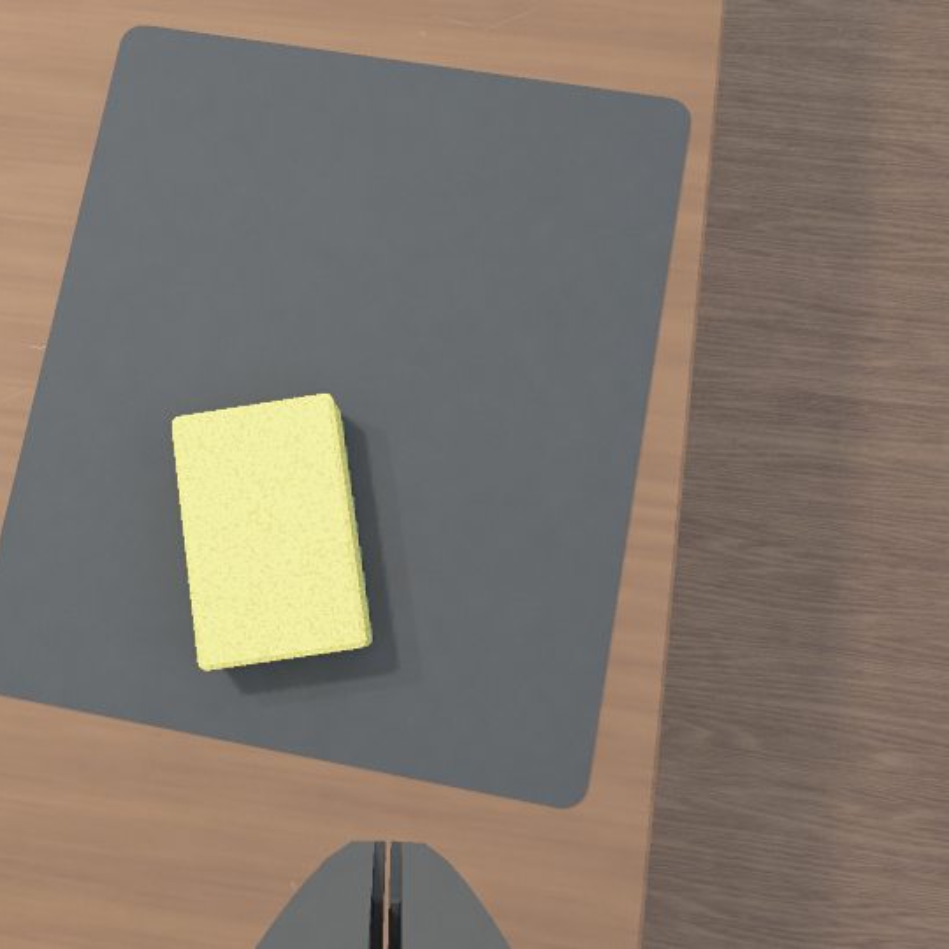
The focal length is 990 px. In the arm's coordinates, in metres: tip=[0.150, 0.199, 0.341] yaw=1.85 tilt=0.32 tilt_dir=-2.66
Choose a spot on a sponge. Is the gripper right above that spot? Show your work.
Sponge: at (271, 533)
Going straight down, the gripper lands at: (431, 724)
Gap right in the picture ≈ -0.063 m
Gap up in the picture ≈ 0.074 m
Picture right, in the arm's axes = (cos(yaw), sin(yaw)) = (cos(1.85), sin(1.85)) = (-0.276, 0.961)
Picture up, in the arm's axes = (-sin(yaw), cos(yaw)) = (-0.961, -0.276)
Move = gap right × picture right + gap up × picture up = -0.063 × (-0.276, 0.961) + 0.074 × (-0.961, -0.276) = (-0.054, -0.081) m
Target = tip + move = (0.150, 0.199) + (-0.054, -0.081) = (0.096, 0.118) m
Length of the move = √((-0.054)² + (-0.081)²) = 0.097 m
Lined up (within 0.02 m)? 0.097 ≥ 0.02, so no
